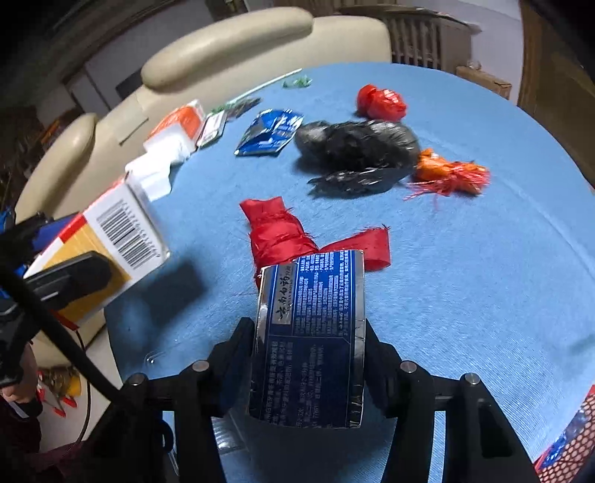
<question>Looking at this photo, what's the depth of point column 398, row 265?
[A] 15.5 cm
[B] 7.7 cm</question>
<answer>A</answer>
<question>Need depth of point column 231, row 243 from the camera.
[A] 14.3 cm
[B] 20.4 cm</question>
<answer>B</answer>
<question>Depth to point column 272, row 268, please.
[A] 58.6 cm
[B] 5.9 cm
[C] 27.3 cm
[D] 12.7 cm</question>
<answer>D</answer>
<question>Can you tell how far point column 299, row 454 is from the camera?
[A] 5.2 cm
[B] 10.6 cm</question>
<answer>B</answer>
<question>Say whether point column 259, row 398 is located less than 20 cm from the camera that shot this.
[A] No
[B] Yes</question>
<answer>B</answer>
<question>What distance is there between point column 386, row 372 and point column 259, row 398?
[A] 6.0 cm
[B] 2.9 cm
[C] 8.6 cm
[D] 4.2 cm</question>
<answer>A</answer>
